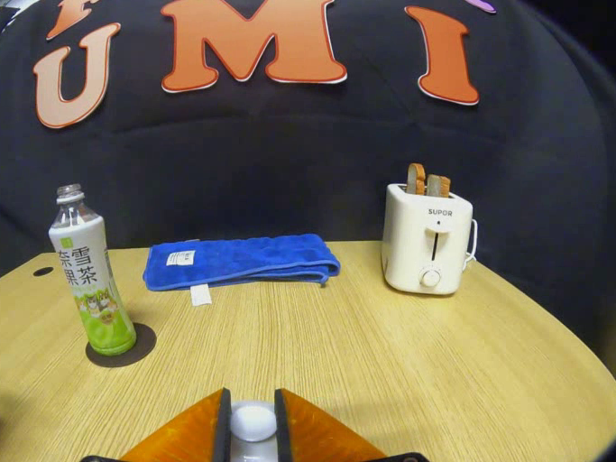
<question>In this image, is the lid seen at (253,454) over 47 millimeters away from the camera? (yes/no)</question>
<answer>yes</answer>
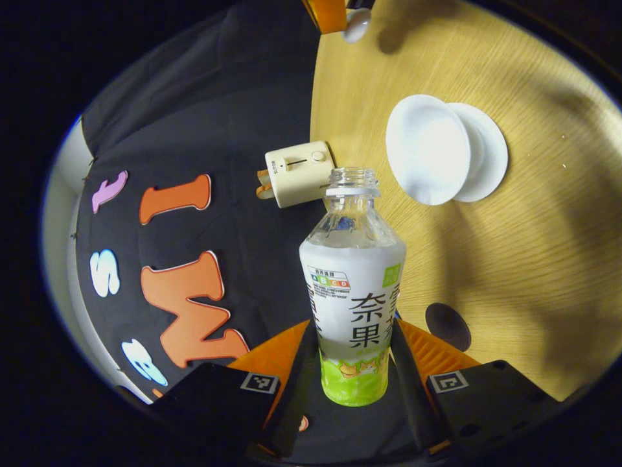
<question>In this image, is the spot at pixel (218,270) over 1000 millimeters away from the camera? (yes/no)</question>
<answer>no</answer>
